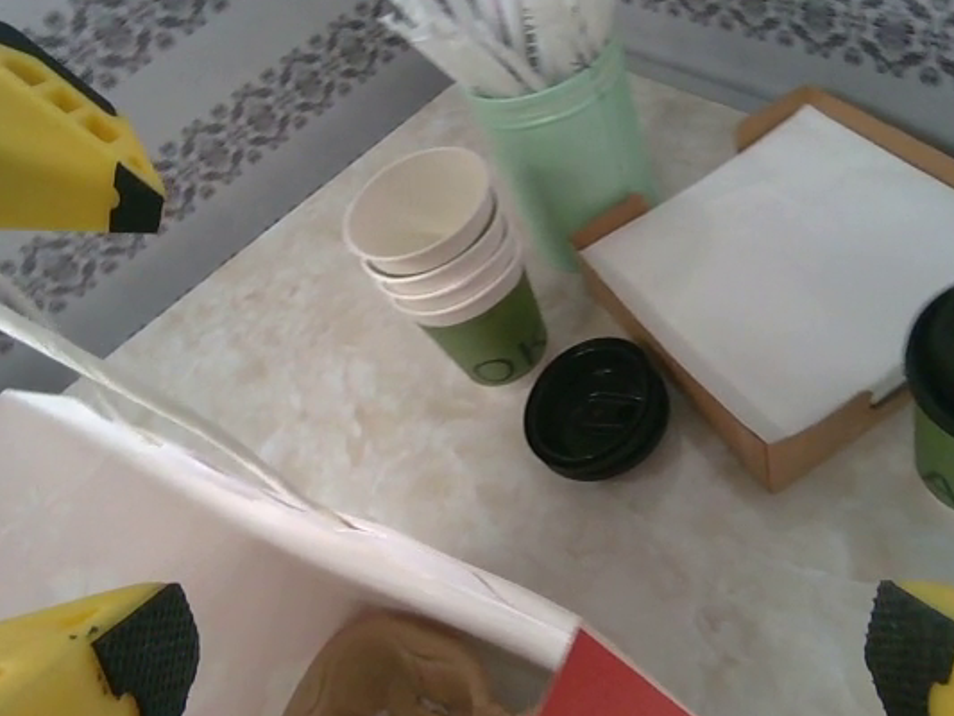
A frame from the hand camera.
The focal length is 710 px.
> If the loose black lid and the brown cardboard cup carrier were packed into a tray keeping their left-to-right order from the photo, which end would the loose black lid go in, right or left?
right
> The gripper is over the brown cardboard cup carrier and must go to the loose black lid. Which way across the image should it move, right or left?
right
